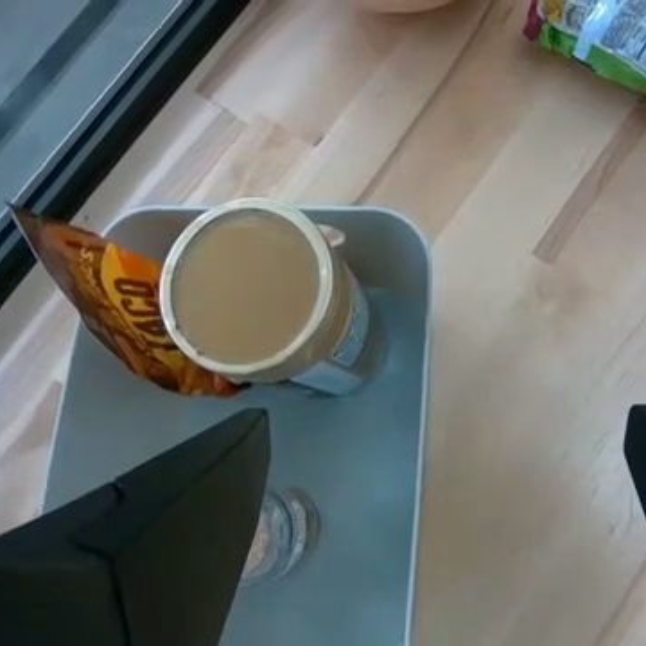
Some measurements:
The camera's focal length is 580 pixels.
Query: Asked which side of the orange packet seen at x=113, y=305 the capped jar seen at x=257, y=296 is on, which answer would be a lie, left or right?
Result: left
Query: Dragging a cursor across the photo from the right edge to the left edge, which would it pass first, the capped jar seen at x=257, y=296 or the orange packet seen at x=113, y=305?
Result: the capped jar
